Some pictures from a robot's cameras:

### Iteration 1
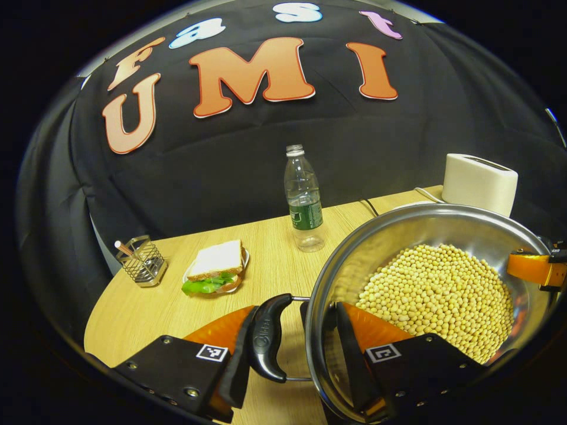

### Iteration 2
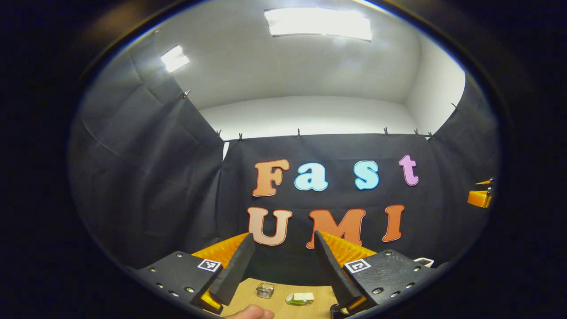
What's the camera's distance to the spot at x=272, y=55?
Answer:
883 mm
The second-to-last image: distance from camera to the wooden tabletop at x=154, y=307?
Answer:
275 mm
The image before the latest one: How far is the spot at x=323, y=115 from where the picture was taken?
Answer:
492 mm
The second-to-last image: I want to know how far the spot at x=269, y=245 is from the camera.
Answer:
412 mm
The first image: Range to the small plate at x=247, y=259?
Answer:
370 mm
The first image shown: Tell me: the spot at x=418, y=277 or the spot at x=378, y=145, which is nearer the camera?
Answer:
the spot at x=418, y=277
